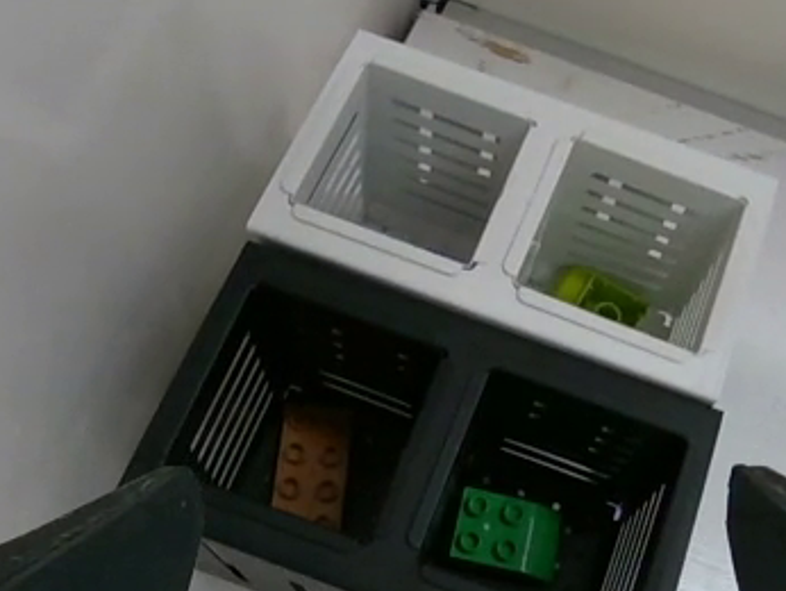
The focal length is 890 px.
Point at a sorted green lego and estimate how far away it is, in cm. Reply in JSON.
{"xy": [503, 533], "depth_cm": 38.6}
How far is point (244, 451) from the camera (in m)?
0.390
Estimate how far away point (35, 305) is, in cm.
28.7
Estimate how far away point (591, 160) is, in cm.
37.1
